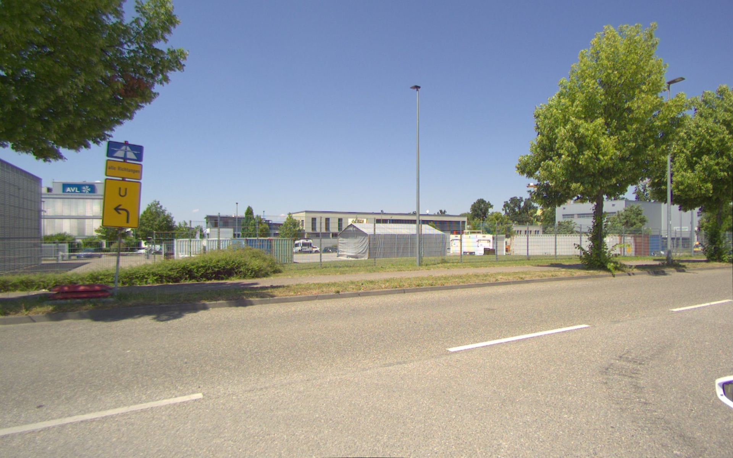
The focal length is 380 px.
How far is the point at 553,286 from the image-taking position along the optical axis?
10.1m

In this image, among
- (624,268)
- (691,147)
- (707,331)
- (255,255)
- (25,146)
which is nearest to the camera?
(707,331)

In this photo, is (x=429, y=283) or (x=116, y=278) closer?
(x=429, y=283)

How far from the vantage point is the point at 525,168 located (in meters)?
16.2

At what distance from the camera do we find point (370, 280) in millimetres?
9355

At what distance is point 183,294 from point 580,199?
15426 mm

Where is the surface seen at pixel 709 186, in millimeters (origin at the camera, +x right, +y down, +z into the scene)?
(17751, -2281, 19591)

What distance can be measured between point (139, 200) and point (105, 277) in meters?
3.56

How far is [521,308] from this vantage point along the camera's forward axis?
7266 millimetres

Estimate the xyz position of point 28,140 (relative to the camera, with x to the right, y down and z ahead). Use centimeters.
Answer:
(-634, -164, 699)

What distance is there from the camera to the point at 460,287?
966 cm

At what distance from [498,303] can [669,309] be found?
329 centimetres

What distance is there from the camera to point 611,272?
537 inches

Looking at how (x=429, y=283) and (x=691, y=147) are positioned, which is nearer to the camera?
(x=429, y=283)

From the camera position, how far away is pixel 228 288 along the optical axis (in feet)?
26.1

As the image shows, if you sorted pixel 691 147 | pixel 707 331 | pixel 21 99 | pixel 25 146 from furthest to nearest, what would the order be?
pixel 691 147 → pixel 25 146 → pixel 21 99 → pixel 707 331

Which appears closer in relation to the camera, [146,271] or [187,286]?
[187,286]

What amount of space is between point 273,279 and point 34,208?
4380cm

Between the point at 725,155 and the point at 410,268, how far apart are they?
17.1 meters

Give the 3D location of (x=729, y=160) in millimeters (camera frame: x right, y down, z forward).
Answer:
(17385, -3309, 18150)

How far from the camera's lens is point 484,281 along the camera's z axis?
10.5 metres

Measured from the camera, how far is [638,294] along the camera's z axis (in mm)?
9112

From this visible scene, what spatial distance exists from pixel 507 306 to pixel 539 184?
35.4ft
